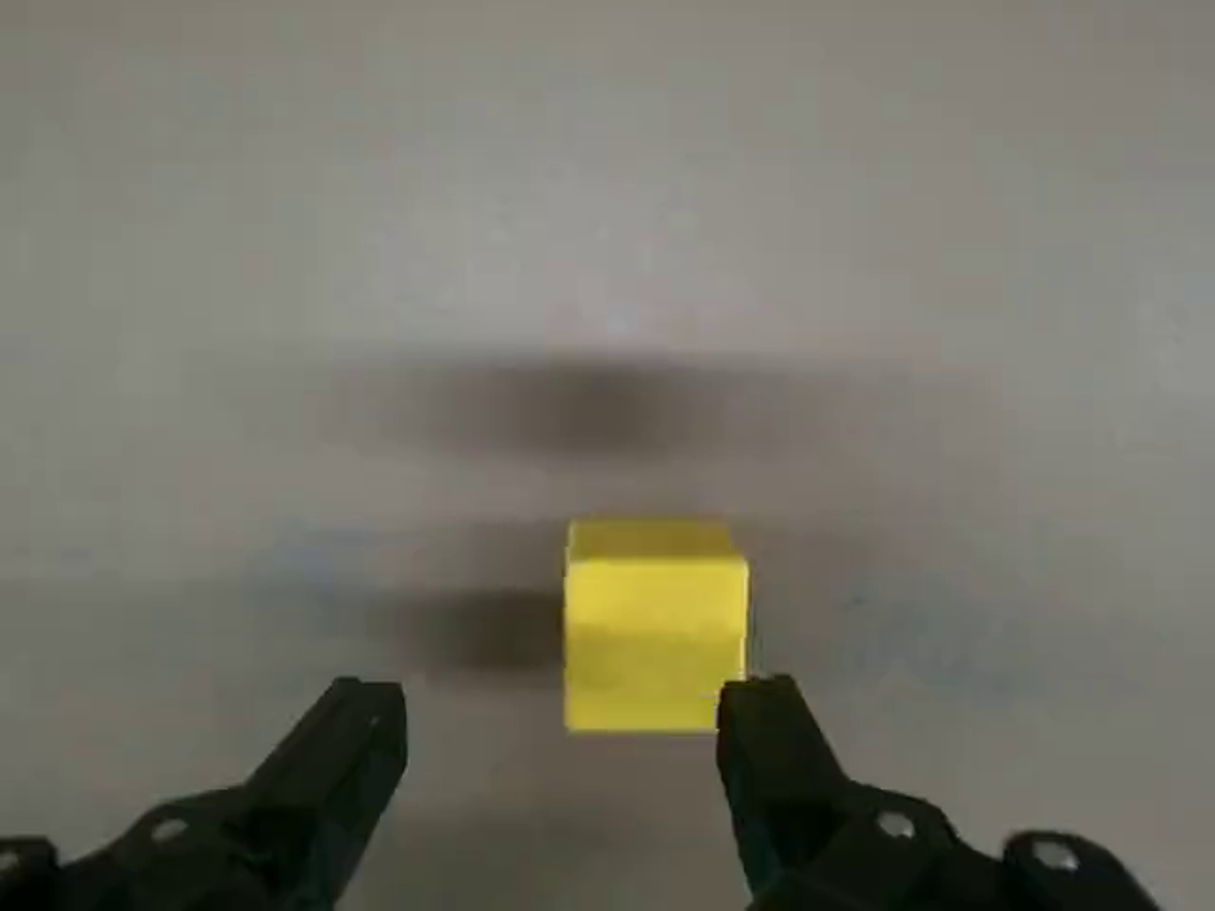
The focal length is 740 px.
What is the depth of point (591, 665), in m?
0.200
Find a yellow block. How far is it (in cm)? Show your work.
Location: (655, 587)
Edge pixels: (564, 625), (747, 625)
Span in the image = 747 - 564 = 183 px
Physical span ≈ 4.9 cm
Distance from the camera = focal length · physical span / span in the image = 740 · 4.9 / 183 = 19.8 cm
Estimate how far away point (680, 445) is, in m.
0.241
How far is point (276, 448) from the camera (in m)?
0.237
